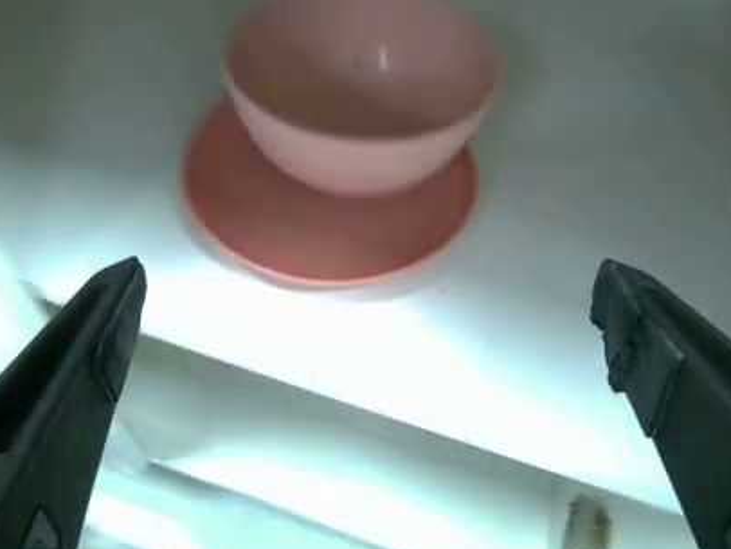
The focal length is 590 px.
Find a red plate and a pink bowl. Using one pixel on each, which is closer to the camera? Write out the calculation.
Red plate: pixel (317, 238), depth ≈ 29.7 cm
Pink bowl: pixel (360, 63), depth ≈ 34.1 cm
Depths: 29.7 < 34.1
Closer to the camera: red plate
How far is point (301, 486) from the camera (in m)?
0.529
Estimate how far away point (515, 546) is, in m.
0.505
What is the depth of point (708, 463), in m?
0.089
